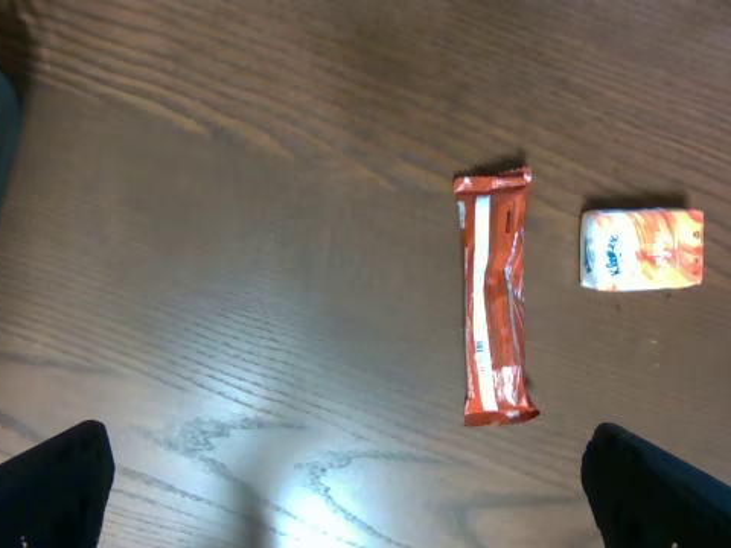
> How far does the spot at x=84, y=282 lie from the point of view of this shot?
about 34.4 cm
> Estimate the camera's range to the spot at x=393, y=223.
about 35.5 cm
> The spot at x=660, y=521 nearer to the lens than the spot at x=69, y=385? (Y/N)
Y
